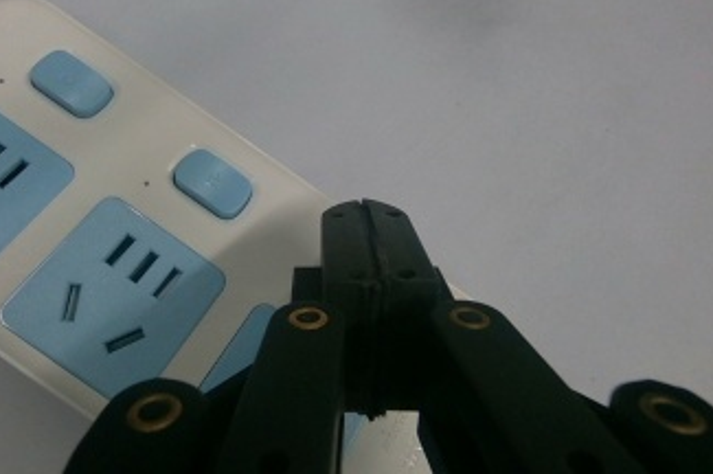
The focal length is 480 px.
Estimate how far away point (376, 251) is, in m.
0.09
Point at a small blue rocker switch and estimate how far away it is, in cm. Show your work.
Position in the image: (213, 181)
Endpoints: (182, 161), (245, 205)
Size in the image = √((245 − 182)² + (205 − 161)²) = 77 px
True size ≈ 1.8 cm
Distance = focal length × true size ÷ size in the image = 480 × 1.8 ÷ 77 = 11.2 cm
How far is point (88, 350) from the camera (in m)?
0.10
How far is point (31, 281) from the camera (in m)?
0.10
